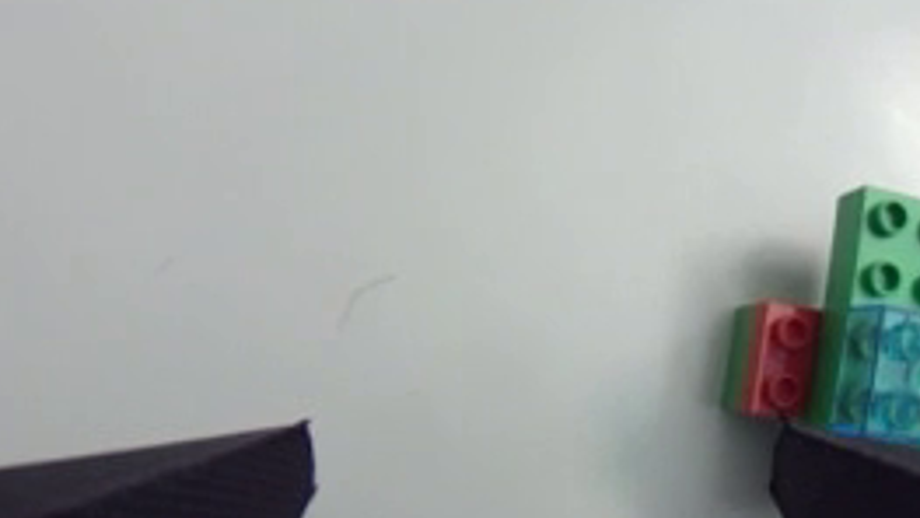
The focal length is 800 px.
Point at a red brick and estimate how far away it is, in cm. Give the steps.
Pixel: (774, 355)
Endpoints: (763, 416), (781, 302)
Size in the image = sqrt((781 - 763)^2 + (416 - 302)^2) = 115 px
Physical size: about 3.2 cm
Distance from the camera = focal length * physical size / size in the image = 800 * 3.2 / 115 = 22.3 cm
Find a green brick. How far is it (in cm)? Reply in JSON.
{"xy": [904, 243], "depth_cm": 18.9}
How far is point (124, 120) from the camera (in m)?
0.24
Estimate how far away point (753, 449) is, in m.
0.23
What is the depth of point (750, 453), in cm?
23.0
